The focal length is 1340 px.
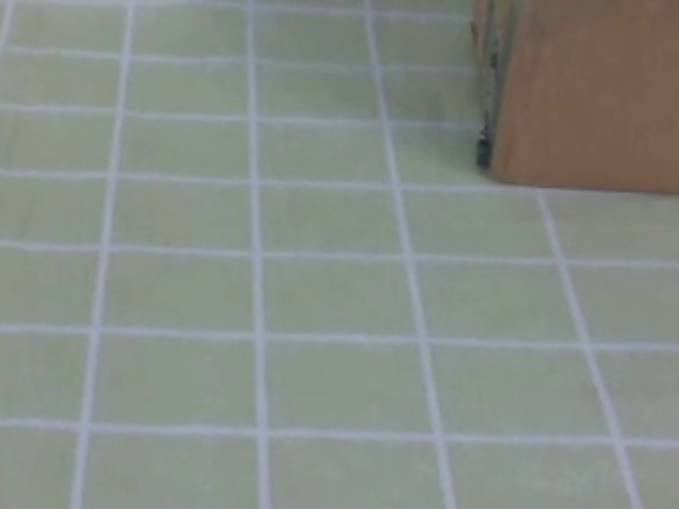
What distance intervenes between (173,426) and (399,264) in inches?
4.07

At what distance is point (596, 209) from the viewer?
469mm

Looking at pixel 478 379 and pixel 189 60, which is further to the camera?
pixel 189 60

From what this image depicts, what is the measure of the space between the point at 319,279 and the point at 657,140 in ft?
0.408

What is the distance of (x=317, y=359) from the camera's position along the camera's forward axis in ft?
1.304

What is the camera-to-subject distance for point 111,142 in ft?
1.577

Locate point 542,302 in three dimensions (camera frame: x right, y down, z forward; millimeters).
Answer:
(63, 15, 427)

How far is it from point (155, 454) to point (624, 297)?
161 mm

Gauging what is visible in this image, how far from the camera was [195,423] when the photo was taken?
0.372 meters

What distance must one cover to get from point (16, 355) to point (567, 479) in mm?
161

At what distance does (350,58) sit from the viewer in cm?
54.0

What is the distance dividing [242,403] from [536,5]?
0.156 meters

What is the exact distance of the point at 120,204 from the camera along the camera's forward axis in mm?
452

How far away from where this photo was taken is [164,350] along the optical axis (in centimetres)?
39.5

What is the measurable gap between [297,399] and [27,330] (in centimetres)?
8.5

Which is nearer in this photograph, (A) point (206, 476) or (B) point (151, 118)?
(A) point (206, 476)

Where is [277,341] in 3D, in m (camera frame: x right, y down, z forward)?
(-0.018, 0.026, 0.402)

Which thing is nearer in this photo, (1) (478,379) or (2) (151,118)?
(1) (478,379)

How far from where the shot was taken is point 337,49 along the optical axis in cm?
54.4

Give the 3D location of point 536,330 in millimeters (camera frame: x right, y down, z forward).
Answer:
(60, 24, 416)

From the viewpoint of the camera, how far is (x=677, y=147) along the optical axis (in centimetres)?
46.4
